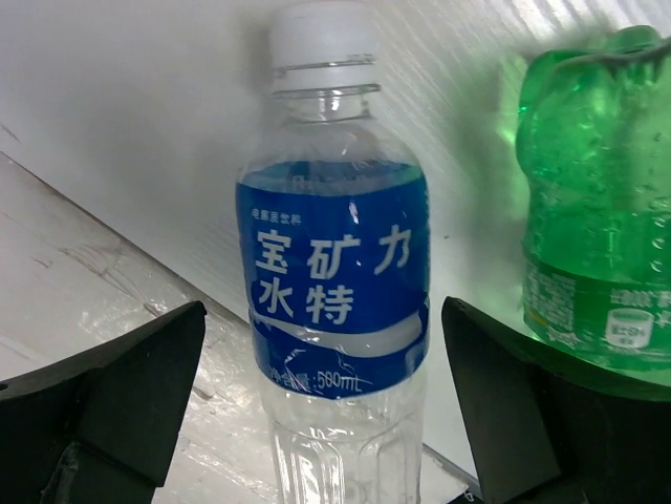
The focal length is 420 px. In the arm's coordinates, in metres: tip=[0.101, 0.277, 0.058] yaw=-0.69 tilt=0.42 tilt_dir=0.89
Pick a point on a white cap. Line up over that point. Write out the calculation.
White cap: pixel (322, 41)
Where the gripper would land: (323, 308)
Gap right in the image ≈ 0.002 m
Gap up in the image ≈ 0.087 m
Image right, in the arm's axes = (cos(yaw), sin(yaw)) = (cos(-0.69), sin(-0.69)) = (0.771, -0.637)
Image up, in the arm's axes = (-sin(yaw), cos(yaw)) = (0.637, 0.771)
Move = gap right × image right + gap up × image up = 0.002 × (0.771, -0.637) + 0.087 × (0.637, 0.771) = (0.057, 0.066) m
Goal = tip + move = (0.101, 0.277) + (0.057, 0.066) = (0.158, 0.343) m
Distance to move = √(0.057² + 0.066²) = 0.087 m
Lined up before the move (within 0.02 m)? 0.087 ≥ 0.02, so no
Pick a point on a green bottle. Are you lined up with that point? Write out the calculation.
Green bottle: pixel (594, 105)
Where the gripper would land: (323, 308)
Gap right in the image ≈ 0.076 m
Gap up in the image ≈ 0.069 m
Image right, in the arm's axes = (cos(yaw), sin(yaw)) = (cos(-0.69), sin(-0.69)) = (0.771, -0.637)
Image up, in the arm's axes = (-sin(yaw), cos(yaw)) = (0.637, 0.771)
Move = gap right × image right + gap up × image up = 0.076 × (0.771, -0.637) + 0.069 × (0.637, 0.771) = (0.103, 0.005) m
Goal = tip + move = (0.101, 0.277) + (0.103, 0.005) = (0.204, 0.282) m
Distance to move = √(0.103² + 0.005²) = 0.103 m
Lined up (within 0.02 m)? 0.103 ≥ 0.02, so no
